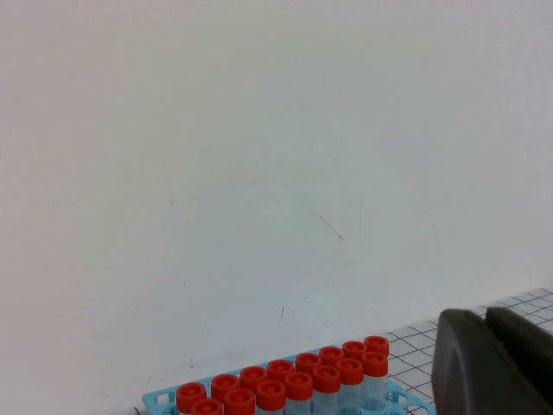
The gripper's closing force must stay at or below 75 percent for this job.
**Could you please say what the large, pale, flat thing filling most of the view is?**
It is a plain white wall or upright panel with a few scuff marks.

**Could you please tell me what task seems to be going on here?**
Handling red-capped tubes

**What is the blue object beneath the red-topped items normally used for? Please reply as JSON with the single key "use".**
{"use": "holding tubes upright"}

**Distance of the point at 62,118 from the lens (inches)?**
23.0

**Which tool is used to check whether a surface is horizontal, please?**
A spirit level

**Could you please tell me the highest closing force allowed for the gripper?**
75 percent

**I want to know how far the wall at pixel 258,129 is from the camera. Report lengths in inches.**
27.8

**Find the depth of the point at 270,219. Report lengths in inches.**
29.2

